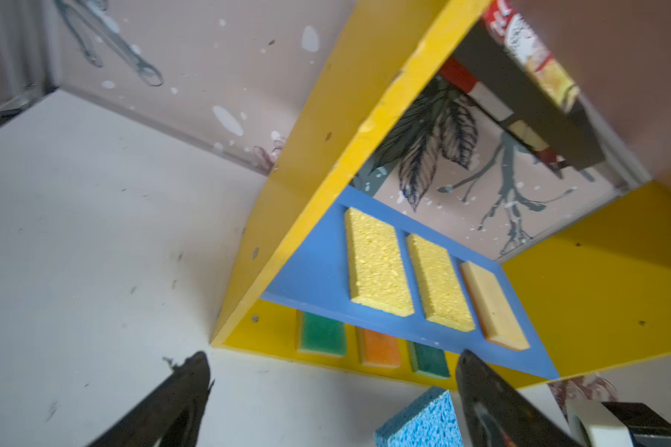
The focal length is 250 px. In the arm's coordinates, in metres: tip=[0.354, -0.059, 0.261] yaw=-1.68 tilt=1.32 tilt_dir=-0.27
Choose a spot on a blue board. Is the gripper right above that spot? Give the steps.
Blue board: pixel (315, 271)
Spot straight below the gripper: below the image
Error right in the image ≈ 0.047 m
Error up in the image ≈ 0.119 m
Image right, in the arm's axes = (cos(yaw), sin(yaw)) = (cos(-1.68), sin(-1.68)) = (-0.109, -0.994)
Image up, in the arm's axes = (-sin(yaw), cos(yaw)) = (0.994, -0.109)
Move = error right · image right + error up · image up = 0.047 · (-0.109, -0.994) + 0.119 · (0.994, -0.109) = (0.113, -0.060) m
Target = tip + move = (0.354, -0.059) + (0.113, -0.060) = (0.467, -0.119) m
Distance to move = √(0.113² + (-0.060)²) = 0.128 m
Lined up (within 0.02 m)? 0.128 ≥ 0.02, so no
